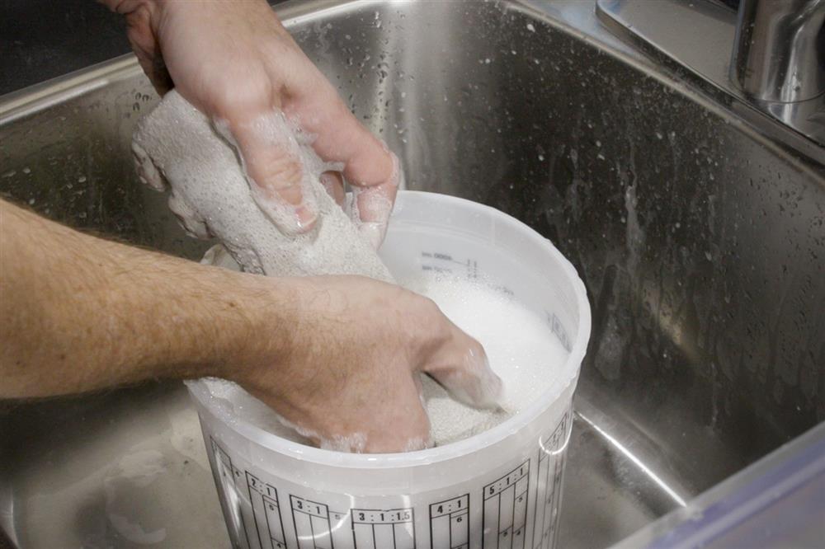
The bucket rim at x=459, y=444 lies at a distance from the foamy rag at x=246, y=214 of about 0.193 m.
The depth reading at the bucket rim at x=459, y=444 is 0.777 m.
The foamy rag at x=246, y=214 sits 0.866 m from the camera.
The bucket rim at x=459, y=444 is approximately 0.179 m in width.
